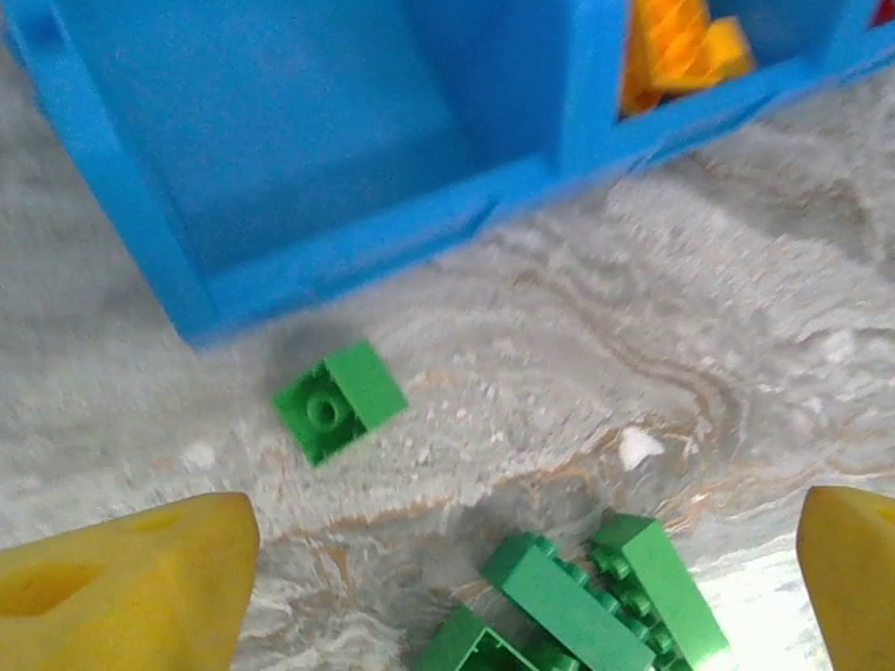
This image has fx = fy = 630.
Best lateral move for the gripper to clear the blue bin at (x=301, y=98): right.
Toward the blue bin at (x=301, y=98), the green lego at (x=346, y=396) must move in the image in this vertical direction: up.
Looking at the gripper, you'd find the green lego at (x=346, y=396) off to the left in this shot.
